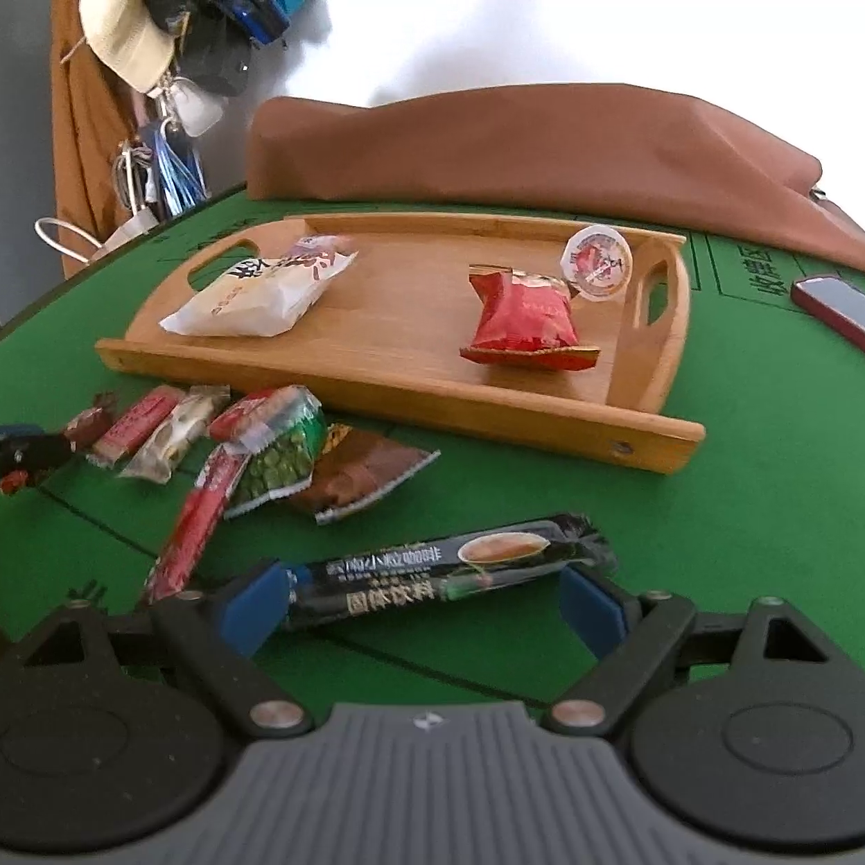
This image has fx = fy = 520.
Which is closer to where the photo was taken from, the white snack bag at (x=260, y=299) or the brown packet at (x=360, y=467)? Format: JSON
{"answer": "brown packet"}
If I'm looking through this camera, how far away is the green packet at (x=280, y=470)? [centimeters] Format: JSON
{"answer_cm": 20.8}
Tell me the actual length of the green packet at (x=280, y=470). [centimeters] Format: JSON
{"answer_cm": 5.9}
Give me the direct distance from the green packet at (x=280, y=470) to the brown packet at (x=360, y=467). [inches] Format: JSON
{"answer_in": 1.4}
